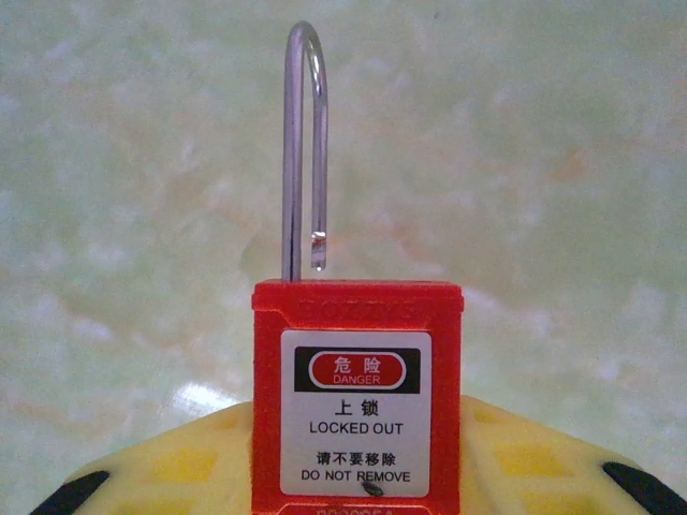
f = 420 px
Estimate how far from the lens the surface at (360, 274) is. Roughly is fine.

~157mm

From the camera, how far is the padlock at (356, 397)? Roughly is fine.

~75mm

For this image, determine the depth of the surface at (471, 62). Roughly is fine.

~150mm

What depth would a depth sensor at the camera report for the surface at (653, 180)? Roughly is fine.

~146mm

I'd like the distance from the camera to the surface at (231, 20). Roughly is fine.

~157mm

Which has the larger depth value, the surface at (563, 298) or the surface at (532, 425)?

the surface at (563, 298)

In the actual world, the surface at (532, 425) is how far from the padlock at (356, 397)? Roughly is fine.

~33mm

